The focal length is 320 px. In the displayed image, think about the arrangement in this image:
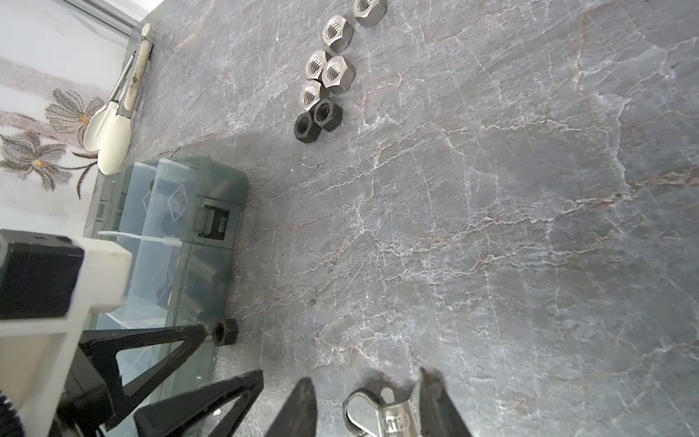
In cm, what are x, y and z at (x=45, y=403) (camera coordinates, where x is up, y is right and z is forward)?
(-7.9, -13.9, 15.6)

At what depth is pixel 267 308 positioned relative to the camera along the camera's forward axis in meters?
0.27

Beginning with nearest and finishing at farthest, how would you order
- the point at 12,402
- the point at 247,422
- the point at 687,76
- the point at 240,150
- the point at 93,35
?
1. the point at 687,76
2. the point at 12,402
3. the point at 247,422
4. the point at 240,150
5. the point at 93,35

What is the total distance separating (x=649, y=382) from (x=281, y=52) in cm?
35.1

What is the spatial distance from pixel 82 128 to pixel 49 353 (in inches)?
26.77

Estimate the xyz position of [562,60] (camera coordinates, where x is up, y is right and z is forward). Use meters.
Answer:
(0.077, 0.112, 0.162)

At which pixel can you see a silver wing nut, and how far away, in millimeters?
[384, 415], 174 millimeters

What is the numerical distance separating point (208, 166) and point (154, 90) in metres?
0.34

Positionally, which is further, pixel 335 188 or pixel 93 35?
pixel 93 35

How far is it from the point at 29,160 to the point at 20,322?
0.65m

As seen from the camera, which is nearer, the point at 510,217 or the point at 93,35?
the point at 510,217

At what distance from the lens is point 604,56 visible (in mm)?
150

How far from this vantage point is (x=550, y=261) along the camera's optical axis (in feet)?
0.49

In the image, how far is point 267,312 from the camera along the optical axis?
0.27 m

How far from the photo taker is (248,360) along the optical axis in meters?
0.27

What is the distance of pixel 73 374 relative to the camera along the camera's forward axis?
18.6 centimetres

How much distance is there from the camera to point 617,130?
14.2 centimetres

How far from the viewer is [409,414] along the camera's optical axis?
170 mm
